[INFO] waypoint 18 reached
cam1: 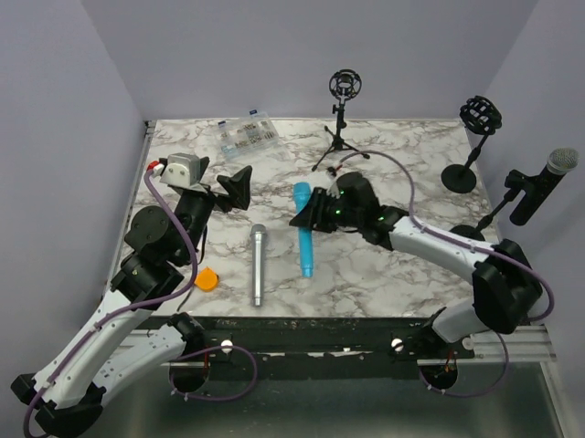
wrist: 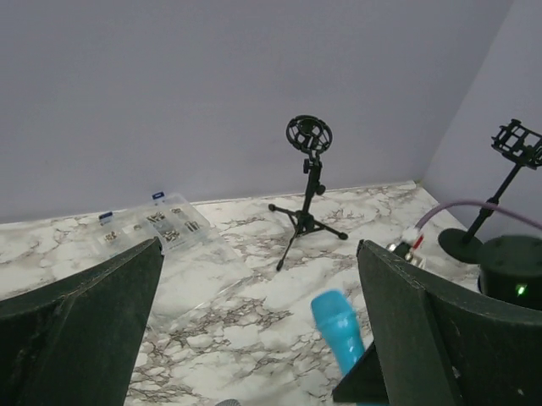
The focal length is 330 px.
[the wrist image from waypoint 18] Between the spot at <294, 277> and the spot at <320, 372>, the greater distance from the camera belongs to the spot at <294, 277>.
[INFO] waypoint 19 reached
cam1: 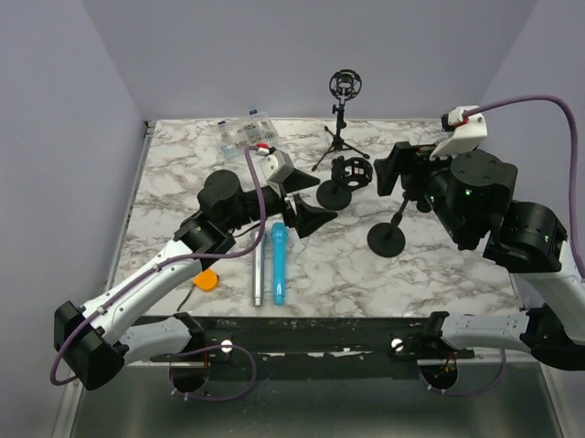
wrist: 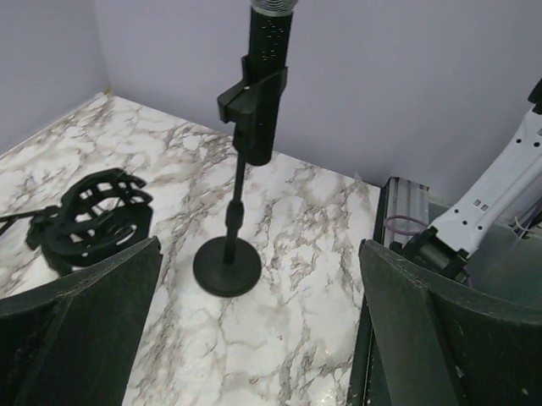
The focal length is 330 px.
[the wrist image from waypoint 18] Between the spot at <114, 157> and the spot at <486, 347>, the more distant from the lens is the spot at <114, 157>.
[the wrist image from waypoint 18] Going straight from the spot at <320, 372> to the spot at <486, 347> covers 0.512 metres.
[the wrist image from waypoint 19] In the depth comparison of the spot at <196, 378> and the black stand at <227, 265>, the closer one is the spot at <196, 378>.
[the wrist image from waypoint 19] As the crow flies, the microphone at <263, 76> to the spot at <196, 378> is 0.371 metres.
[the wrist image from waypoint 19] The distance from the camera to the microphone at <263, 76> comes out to 0.320 metres.
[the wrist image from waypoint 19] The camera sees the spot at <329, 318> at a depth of 0.510 metres.
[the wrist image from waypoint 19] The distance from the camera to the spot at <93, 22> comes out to 0.734 metres.
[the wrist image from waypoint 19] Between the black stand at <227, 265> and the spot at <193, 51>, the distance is 0.491 metres.
